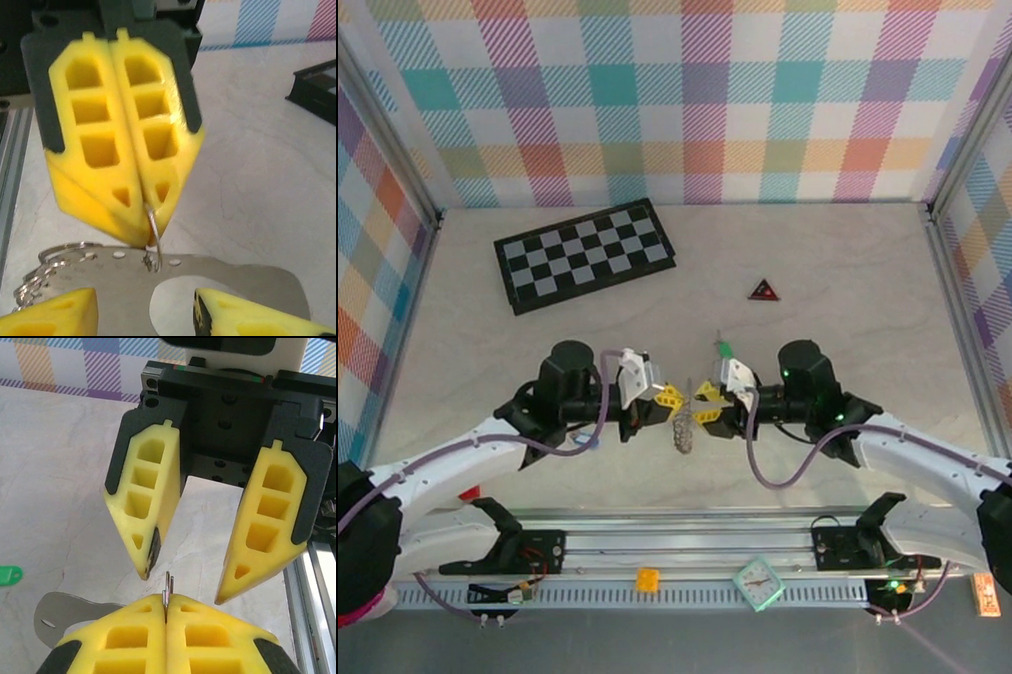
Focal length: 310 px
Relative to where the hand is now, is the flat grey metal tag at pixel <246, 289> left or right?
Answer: right
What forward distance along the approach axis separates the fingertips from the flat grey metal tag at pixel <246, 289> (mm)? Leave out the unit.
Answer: 129
